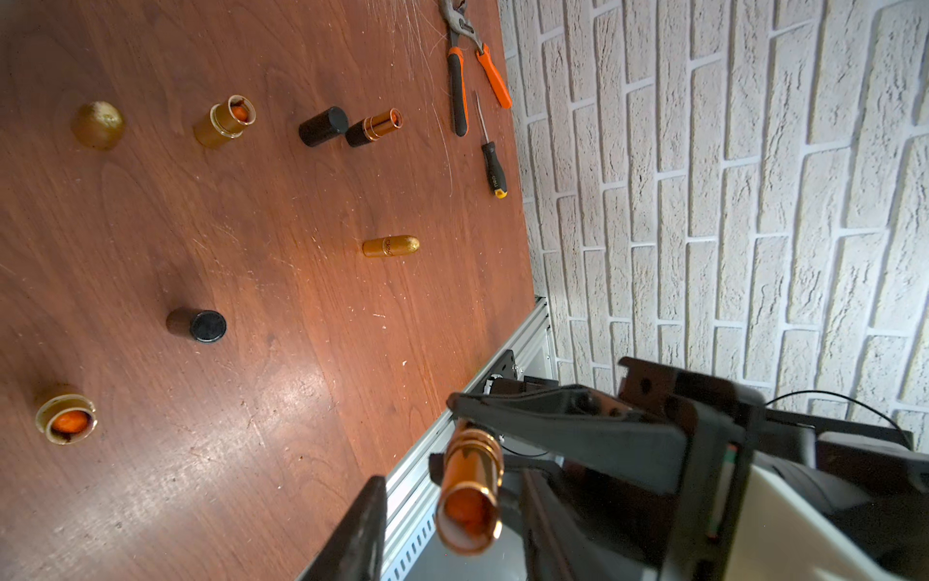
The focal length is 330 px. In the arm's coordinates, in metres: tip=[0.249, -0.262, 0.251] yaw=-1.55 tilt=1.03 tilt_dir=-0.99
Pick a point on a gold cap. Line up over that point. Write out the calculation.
Gold cap: pixel (98, 125)
Spot straight below the gripper: (457, 483)
Gap right in the image ≈ -0.048 m
Gap up in the image ≈ 0.141 m
Image right, in the arm's axes = (cos(yaw), sin(yaw)) = (cos(-1.55), sin(-1.55)) = (0.021, -1.000)
Image up, in the arm's axes = (-sin(yaw), cos(yaw)) = (1.000, 0.021)
Move = gap right × image right + gap up × image up = -0.048 × (0.021, -1.000) + 0.141 × (1.000, 0.021) = (0.140, 0.051) m
New position = tip + move = (0.249, -0.262) + (0.140, 0.051) = (0.389, -0.211) m
Distance to move = √(0.140² + 0.051²) = 0.149 m
Lined up before the move (within 0.02 m)? 0.149 ≥ 0.02, so no
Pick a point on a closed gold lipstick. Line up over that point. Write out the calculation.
Closed gold lipstick: pixel (391, 246)
Spot straight below the gripper: (457, 483)
Gap right in the image ≈ 0.155 m (measured in the arm's xy plane; from this camera angle, the point appears left of the landing spot)
Gap up in the image ≈ 0.104 m
Image right, in the arm's axes = (cos(yaw), sin(yaw)) = (cos(-1.55), sin(-1.55)) = (0.021, -1.000)
Image up, in the arm's axes = (-sin(yaw), cos(yaw)) = (1.000, 0.021)
Move = gap right × image right + gap up × image up = 0.155 × (0.021, -1.000) + 0.104 × (1.000, 0.021) = (0.107, -0.153) m
New position = tip + move = (0.249, -0.262) + (0.107, -0.153) = (0.356, -0.415) m
Distance to move = √(0.107² + (-0.153)²) = 0.187 m
Lined up before the move (within 0.02 m)? 0.187 ≥ 0.02, so no
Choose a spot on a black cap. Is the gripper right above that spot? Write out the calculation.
Black cap: pixel (201, 326)
Spot straight below the gripper: (457, 483)
Gap right in the image ≈ -0.006 m
Gap up in the image ≈ 0.037 m
Image right, in the arm's axes = (cos(yaw), sin(yaw)) = (cos(-1.55), sin(-1.55)) = (0.021, -1.000)
Image up, in the arm's axes = (-sin(yaw), cos(yaw)) = (1.000, 0.021)
Move = gap right × image right + gap up × image up = -0.006 × (0.021, -1.000) + 0.037 × (1.000, 0.021) = (0.037, 0.007) m
New position = tip + move = (0.249, -0.262) + (0.037, 0.007) = (0.286, -0.255) m
Distance to move = √(0.037² + 0.007²) = 0.038 m
Lined up (within 0.02 m)? 0.038 ≥ 0.02, so no
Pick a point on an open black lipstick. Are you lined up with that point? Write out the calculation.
Open black lipstick: pixel (374, 129)
Spot straight below the gripper: (457, 483)
Gap right in the image ≈ 0.132 m (measured in the arm's xy plane; from this camera angle, the point appears left of the landing spot)
Gap up in the image ≈ 0.207 m
Image right, in the arm's axes = (cos(yaw), sin(yaw)) = (cos(-1.55), sin(-1.55)) = (0.021, -1.000)
Image up, in the arm's axes = (-sin(yaw), cos(yaw)) = (1.000, 0.021)
Move = gap right × image right + gap up × image up = 0.132 × (0.021, -1.000) + 0.207 × (1.000, 0.021) = (0.210, -0.128) m
New position = tip + move = (0.249, -0.262) + (0.210, -0.128) = (0.459, -0.390) m
Distance to move = √(0.210² + (-0.128)²) = 0.246 m
Lined up (within 0.02 m)? 0.246 ≥ 0.02, so no
